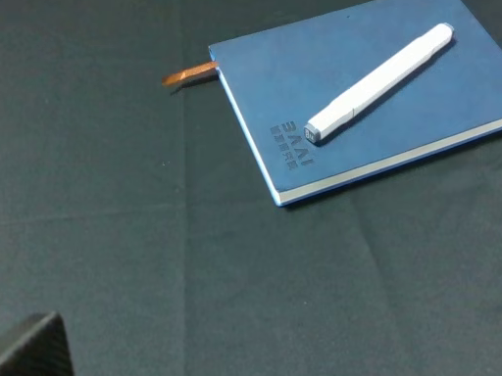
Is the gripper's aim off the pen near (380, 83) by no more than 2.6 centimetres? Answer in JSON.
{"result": false}
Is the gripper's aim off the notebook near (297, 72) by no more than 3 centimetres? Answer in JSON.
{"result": true}
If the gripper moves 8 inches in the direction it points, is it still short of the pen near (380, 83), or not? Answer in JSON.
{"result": true}
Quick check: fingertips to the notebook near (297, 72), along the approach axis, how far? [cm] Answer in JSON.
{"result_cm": 34.5}
